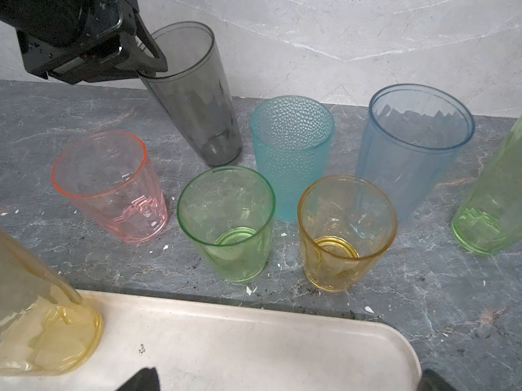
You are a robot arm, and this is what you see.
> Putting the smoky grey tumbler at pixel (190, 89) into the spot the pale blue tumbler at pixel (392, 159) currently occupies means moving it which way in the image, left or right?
right
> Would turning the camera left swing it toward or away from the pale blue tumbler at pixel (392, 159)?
away from
